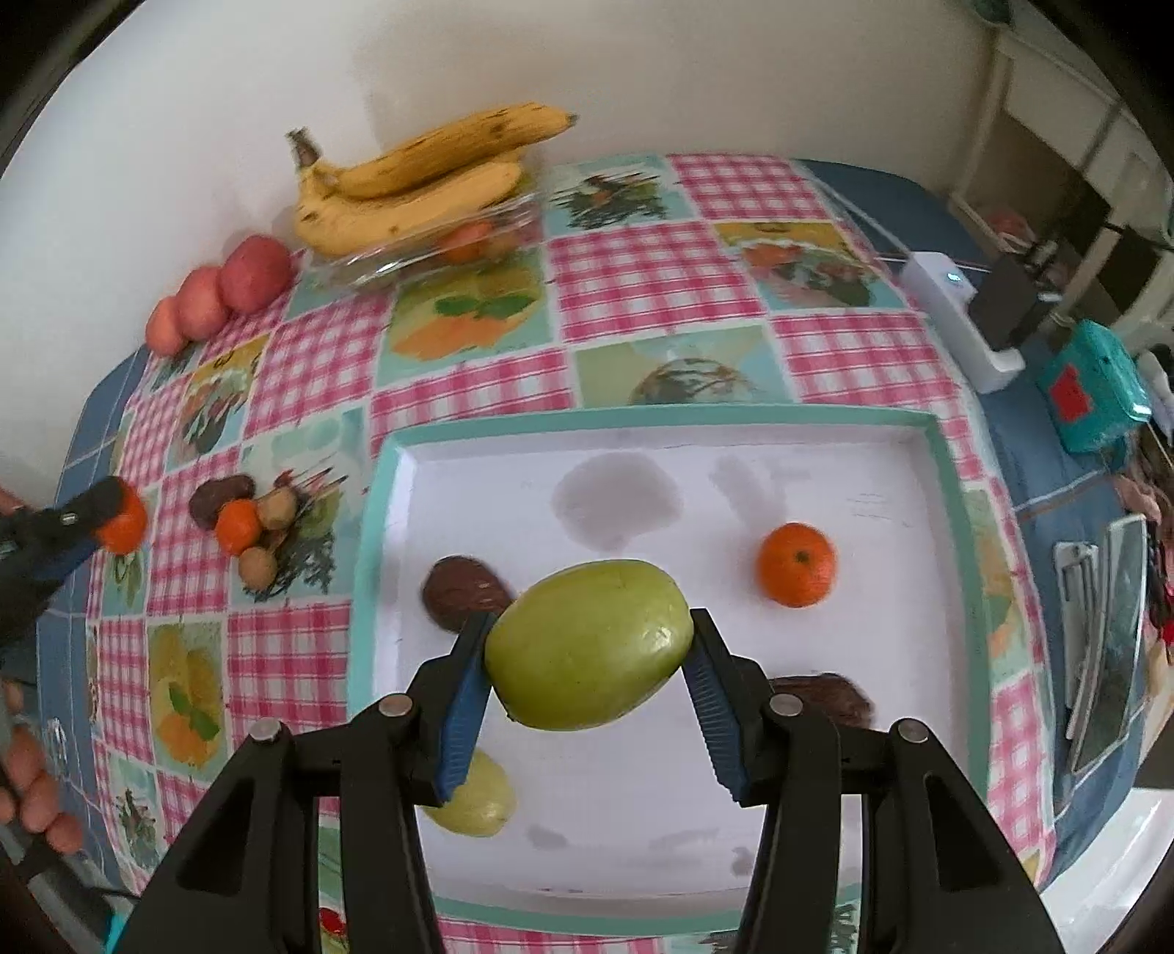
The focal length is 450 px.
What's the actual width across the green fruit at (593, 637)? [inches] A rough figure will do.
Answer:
Approx. 2 in.
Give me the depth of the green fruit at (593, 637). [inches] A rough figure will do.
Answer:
Approx. 4 in.
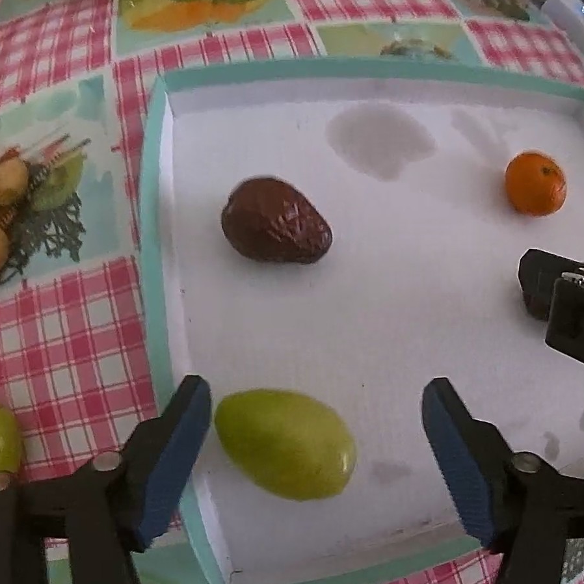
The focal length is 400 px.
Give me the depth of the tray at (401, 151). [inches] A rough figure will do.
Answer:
Approx. 8 in.
